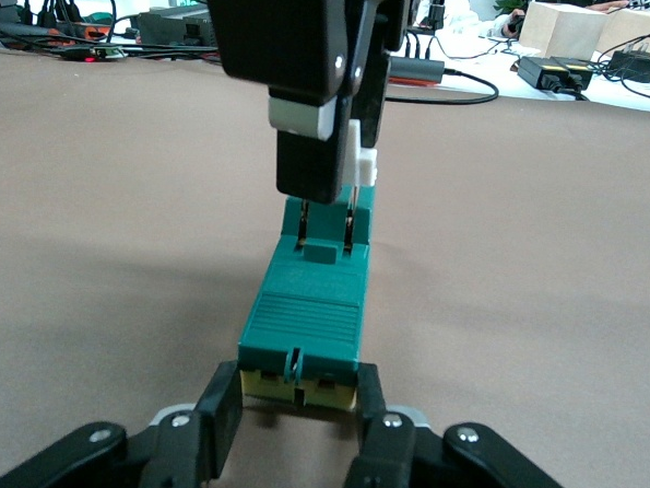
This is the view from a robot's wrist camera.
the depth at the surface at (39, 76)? About 53.2 cm from the camera.
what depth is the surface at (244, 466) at 14.0 cm, roughly.
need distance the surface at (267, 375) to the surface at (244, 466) I get 3.0 cm.
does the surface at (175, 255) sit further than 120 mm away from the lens Yes
